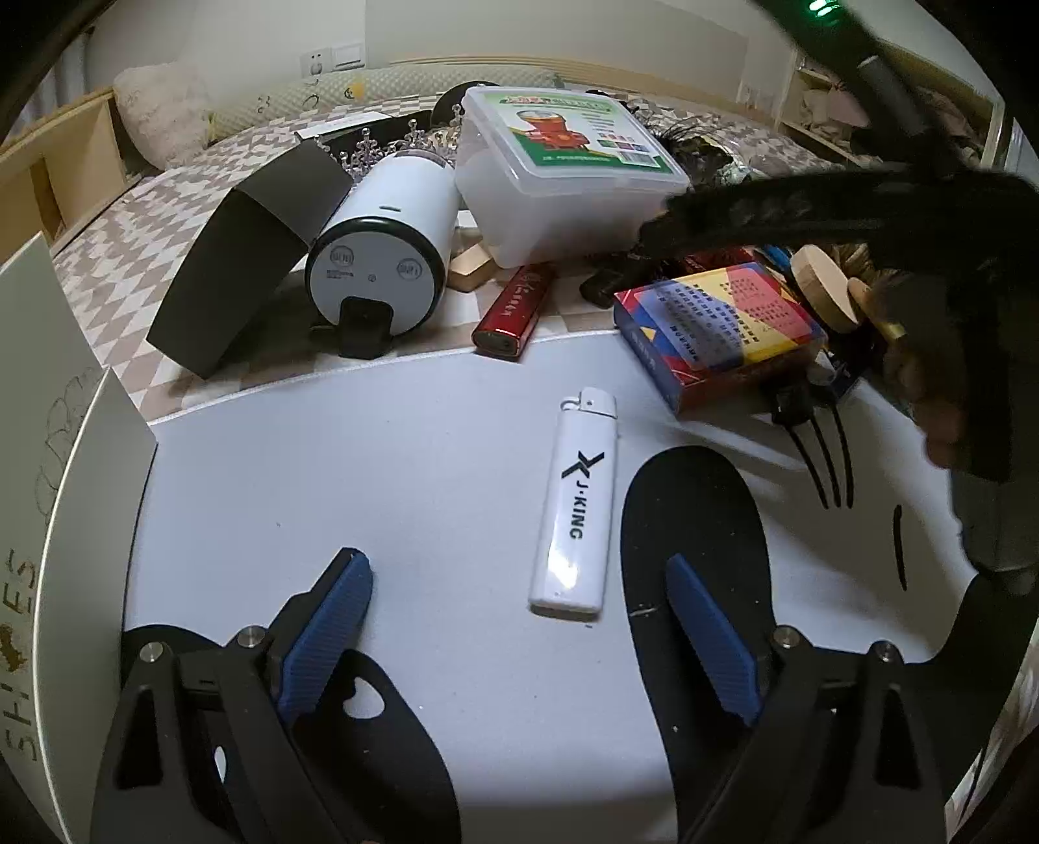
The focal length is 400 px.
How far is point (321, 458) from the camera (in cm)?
13.3
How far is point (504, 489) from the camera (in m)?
0.129
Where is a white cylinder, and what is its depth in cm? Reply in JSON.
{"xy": [384, 241], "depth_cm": 13.4}
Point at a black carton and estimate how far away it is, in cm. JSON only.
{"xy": [241, 260], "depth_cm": 11.8}
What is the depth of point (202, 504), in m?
0.119
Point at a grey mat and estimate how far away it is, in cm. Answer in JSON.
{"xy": [364, 468], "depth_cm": 13.1}
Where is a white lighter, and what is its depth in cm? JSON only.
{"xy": [575, 513], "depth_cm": 11.6}
